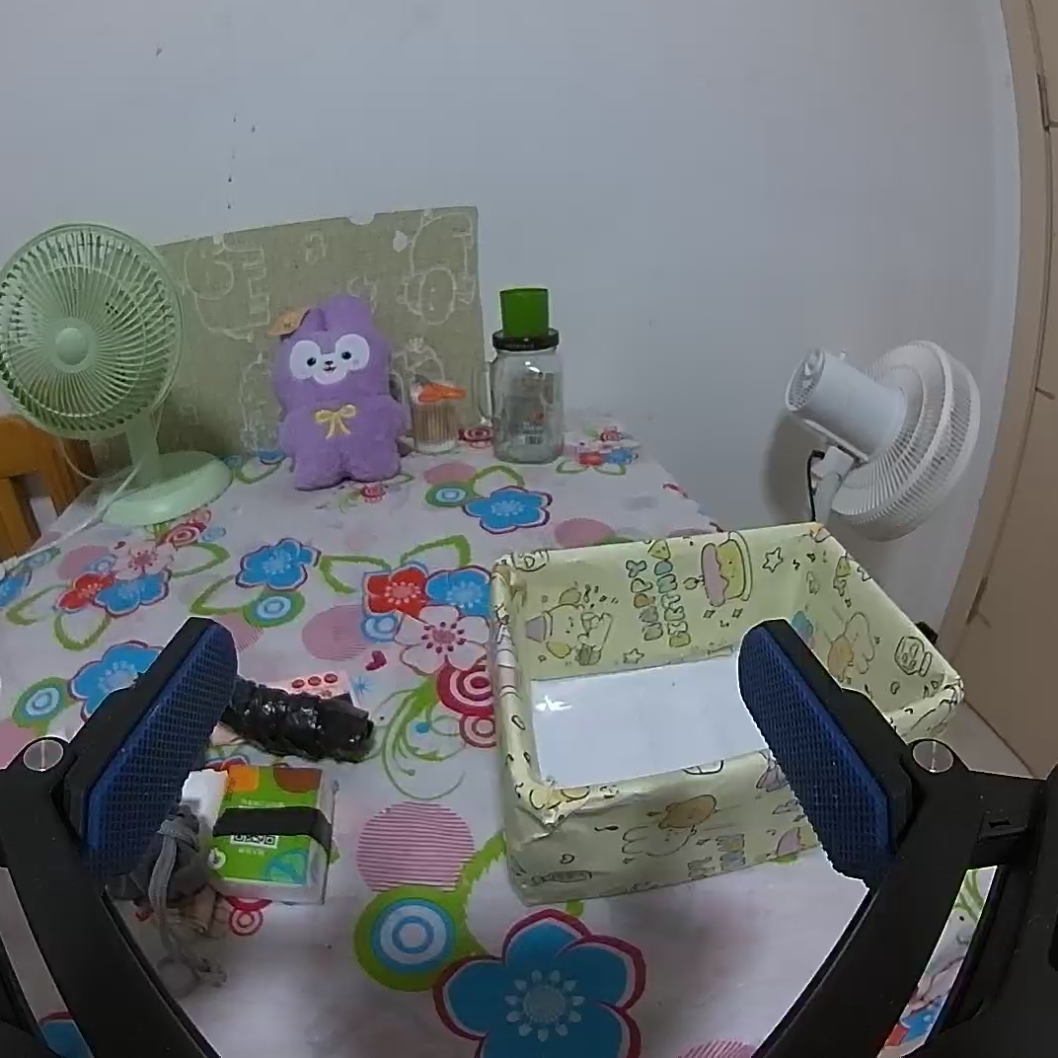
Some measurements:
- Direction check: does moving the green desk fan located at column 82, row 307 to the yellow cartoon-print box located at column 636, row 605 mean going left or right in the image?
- Right
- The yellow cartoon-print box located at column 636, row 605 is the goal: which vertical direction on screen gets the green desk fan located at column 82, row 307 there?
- Down
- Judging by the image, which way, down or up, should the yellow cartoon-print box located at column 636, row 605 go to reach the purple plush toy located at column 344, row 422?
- Up
